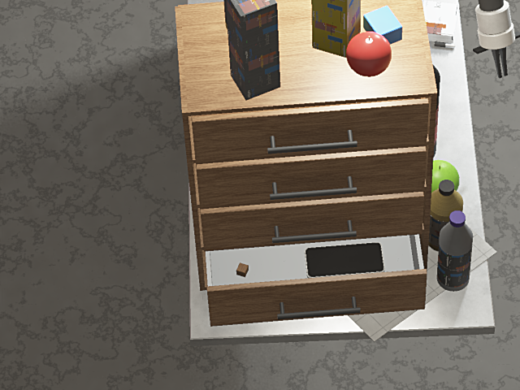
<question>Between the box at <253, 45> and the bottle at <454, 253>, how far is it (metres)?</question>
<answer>~0.68 m.</answer>
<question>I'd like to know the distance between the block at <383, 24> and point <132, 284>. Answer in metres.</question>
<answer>~1.67 m.</answer>
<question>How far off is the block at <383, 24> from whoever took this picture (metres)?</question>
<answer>~3.67 m.</answer>
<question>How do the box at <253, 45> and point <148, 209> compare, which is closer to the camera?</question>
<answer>The box at <253, 45>.</answer>
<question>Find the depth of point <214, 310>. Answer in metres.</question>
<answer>~3.95 m.</answer>
